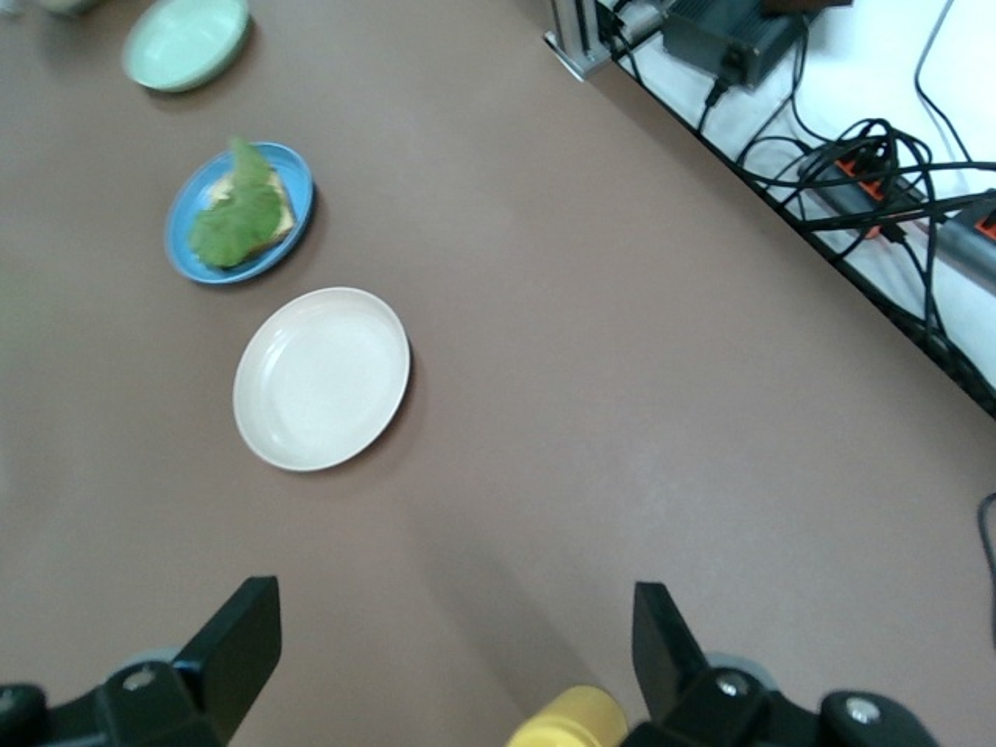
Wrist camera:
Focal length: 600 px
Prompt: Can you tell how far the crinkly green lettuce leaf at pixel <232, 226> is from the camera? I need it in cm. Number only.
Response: 70.0

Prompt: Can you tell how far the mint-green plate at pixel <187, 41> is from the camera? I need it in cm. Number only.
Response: 89.5

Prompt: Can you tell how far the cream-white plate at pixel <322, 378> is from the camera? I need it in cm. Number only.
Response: 63.3

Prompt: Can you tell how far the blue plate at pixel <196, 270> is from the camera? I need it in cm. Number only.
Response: 71.5

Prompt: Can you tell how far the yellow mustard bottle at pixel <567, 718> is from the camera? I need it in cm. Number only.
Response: 35.0

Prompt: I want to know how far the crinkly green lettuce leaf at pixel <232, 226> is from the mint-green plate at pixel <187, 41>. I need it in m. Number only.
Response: 0.413

